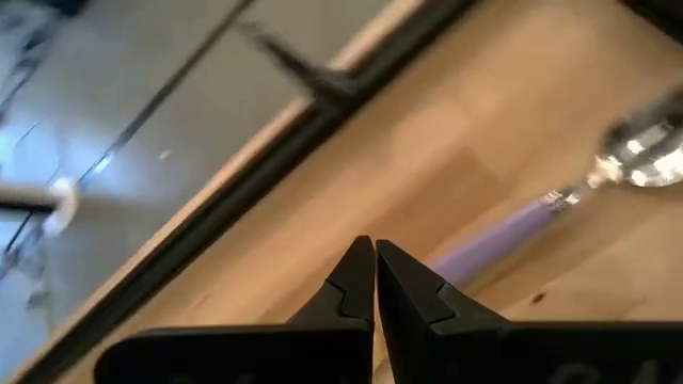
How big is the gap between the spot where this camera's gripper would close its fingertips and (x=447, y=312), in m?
0.05

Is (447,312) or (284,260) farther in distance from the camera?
(284,260)

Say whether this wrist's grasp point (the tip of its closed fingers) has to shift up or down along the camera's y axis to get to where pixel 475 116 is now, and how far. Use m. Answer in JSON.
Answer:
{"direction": "up", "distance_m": 0.061}

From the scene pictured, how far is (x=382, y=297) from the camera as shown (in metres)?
0.09

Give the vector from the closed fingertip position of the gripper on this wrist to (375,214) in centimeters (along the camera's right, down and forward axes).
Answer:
(0.6, -0.4, 10.3)

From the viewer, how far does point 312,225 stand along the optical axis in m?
0.23

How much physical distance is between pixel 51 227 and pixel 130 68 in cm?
91.6

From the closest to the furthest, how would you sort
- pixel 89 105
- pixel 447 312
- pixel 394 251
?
pixel 447 312, pixel 394 251, pixel 89 105

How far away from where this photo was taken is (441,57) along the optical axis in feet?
0.68

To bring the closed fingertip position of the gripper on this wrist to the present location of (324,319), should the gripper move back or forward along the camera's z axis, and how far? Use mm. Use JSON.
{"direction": "back", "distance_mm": 51}

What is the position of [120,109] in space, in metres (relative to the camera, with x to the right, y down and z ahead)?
(-1.079, -0.391, 1.625)

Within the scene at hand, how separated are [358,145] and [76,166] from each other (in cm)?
204.1

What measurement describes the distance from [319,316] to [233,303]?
21.4cm

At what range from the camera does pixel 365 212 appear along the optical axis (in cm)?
21.5

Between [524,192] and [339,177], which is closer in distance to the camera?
[524,192]

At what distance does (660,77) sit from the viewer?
0.16m

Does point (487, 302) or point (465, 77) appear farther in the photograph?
point (465, 77)

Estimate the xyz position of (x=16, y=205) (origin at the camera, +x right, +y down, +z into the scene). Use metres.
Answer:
(-1.653, 0.068, 1.710)

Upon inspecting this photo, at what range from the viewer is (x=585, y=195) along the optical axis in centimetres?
16.7

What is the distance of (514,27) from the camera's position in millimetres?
193

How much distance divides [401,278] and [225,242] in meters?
0.21

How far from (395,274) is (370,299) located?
0.046 ft

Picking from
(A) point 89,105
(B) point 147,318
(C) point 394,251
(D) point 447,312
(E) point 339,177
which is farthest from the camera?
(A) point 89,105

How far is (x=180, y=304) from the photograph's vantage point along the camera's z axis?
10.65 inches

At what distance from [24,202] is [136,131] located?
0.76 metres

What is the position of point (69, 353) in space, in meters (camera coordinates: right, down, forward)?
(-0.245, 0.143, 0.302)

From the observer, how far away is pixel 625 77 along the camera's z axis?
0.548ft
